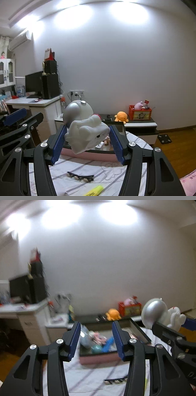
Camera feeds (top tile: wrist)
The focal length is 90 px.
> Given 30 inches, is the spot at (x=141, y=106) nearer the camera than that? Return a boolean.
False
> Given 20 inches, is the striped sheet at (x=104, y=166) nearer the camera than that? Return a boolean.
True
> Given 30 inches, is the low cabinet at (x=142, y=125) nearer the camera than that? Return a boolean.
False
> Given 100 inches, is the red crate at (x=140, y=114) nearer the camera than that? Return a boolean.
True
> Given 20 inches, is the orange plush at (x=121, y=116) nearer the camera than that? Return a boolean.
False
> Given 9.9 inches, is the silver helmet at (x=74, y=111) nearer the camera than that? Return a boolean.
True
